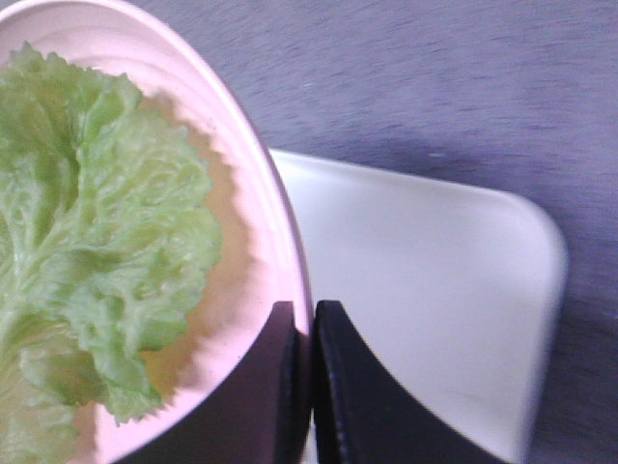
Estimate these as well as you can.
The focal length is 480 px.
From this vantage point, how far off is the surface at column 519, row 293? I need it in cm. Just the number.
24.2
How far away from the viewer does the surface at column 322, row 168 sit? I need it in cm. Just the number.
32.3
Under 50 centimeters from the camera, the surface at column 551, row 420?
yes
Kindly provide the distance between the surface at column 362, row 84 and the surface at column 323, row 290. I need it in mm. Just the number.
152
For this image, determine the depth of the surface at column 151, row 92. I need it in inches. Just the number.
5.8
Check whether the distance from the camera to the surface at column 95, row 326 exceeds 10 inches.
no
